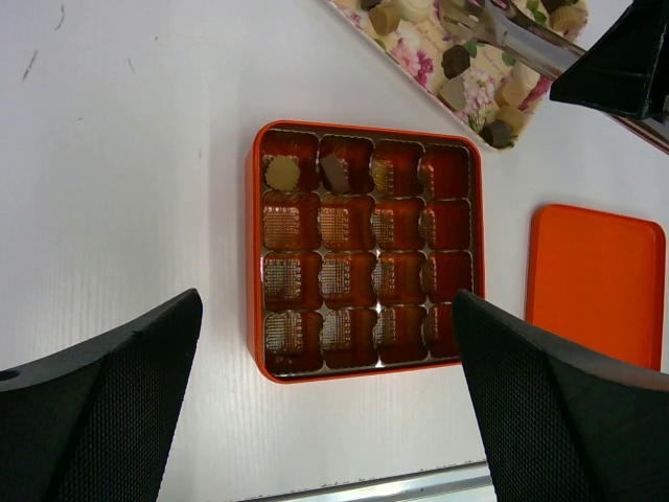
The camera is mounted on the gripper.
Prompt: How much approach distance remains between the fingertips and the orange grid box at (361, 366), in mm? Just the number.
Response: 45

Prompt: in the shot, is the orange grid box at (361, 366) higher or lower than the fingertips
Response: lower

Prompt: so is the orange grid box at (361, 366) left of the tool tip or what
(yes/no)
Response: no

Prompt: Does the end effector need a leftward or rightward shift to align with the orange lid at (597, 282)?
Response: right

